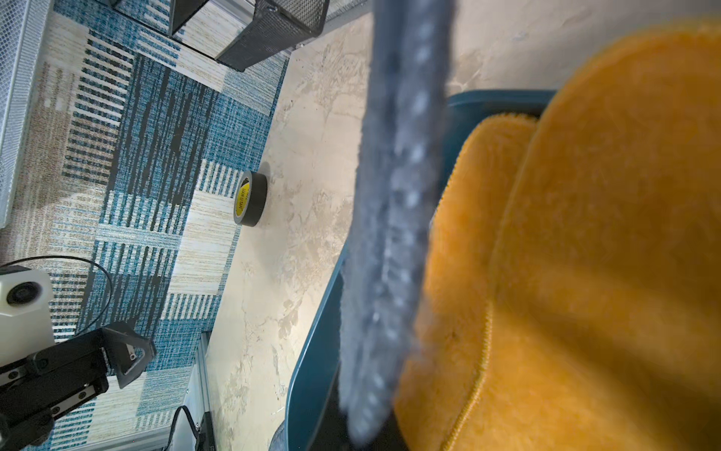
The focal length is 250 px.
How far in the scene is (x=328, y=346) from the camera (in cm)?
18.9

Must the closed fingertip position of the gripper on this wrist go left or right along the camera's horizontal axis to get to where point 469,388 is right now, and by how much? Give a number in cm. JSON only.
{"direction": "right", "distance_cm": 5.8}

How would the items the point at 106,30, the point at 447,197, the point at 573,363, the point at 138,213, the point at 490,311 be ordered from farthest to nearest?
1. the point at 138,213
2. the point at 106,30
3. the point at 447,197
4. the point at 490,311
5. the point at 573,363

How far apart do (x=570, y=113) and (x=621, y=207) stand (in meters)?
0.031

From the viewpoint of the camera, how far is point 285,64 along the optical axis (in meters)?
0.610

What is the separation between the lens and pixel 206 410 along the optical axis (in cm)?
54.2

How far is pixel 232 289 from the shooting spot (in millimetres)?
557

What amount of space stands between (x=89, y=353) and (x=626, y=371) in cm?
43.0

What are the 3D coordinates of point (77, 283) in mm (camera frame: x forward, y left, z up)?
(525, 580, -117)

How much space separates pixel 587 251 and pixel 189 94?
0.672 meters

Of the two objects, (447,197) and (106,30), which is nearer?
(447,197)

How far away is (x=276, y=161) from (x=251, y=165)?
0.609 ft

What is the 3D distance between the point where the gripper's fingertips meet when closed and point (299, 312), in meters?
0.249

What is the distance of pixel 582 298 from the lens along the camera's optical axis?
0.090m

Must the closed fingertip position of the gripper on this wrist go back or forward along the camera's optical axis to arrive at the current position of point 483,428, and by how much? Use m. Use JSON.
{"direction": "forward", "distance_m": 0.025}

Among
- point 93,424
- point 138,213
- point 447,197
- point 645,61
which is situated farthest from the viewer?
point 93,424

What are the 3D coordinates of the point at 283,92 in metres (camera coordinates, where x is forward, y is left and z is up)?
(0.535, 0.154, 0.258)

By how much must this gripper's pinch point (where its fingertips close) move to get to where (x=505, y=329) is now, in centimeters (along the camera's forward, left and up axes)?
(2.0, -6.7, 0.6)

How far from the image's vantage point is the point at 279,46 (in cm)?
29.2

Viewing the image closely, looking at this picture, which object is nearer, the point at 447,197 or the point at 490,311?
the point at 490,311

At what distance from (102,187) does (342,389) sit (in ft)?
2.186

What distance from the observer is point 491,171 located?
12.3cm

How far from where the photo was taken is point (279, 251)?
0.407m

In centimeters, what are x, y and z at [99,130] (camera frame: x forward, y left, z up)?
(47.5, 48.3, 16.3)

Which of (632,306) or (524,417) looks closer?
(632,306)

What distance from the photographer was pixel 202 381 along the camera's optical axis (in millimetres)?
606
